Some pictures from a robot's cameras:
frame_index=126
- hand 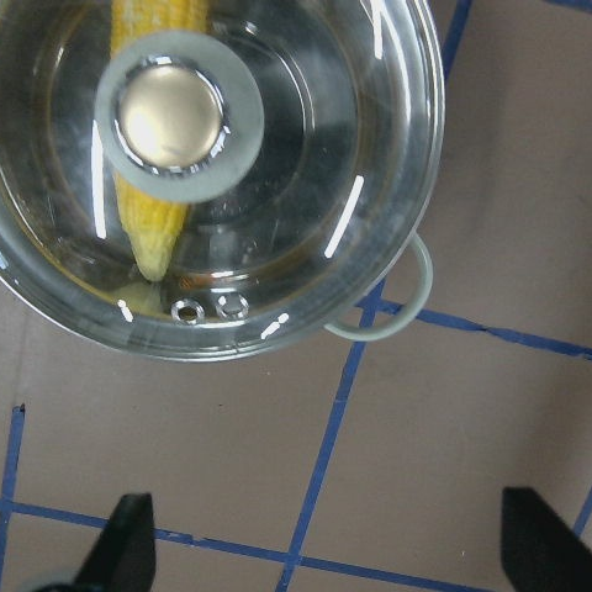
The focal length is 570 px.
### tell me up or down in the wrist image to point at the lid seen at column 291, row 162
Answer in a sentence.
To aim directly at the lid seen at column 291, row 162, the end effector must shift, in its own camera frame, up.

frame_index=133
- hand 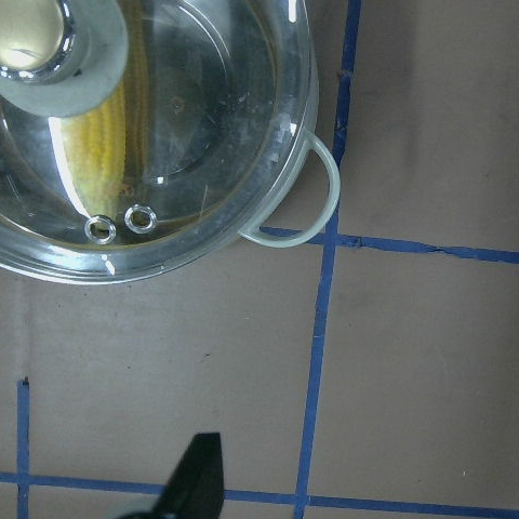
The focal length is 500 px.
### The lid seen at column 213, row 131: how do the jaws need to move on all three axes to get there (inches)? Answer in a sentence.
To land the fingertips on the lid seen at column 213, row 131, translate the gripper 3.9 inches to the left, 5.0 inches up and 8.4 inches forward.

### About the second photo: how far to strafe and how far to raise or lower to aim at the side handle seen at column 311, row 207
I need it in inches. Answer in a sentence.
The end effector points straight at the side handle seen at column 311, row 207 after shifting 1.2 inches to the left and 2.8 inches up.

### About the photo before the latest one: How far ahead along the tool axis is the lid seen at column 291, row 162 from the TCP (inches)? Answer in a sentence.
Moving straight along its axis, the tool tip reaches the level of the lid seen at column 291, row 162 after 9.1 inches.

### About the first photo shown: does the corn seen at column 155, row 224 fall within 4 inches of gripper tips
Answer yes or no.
no

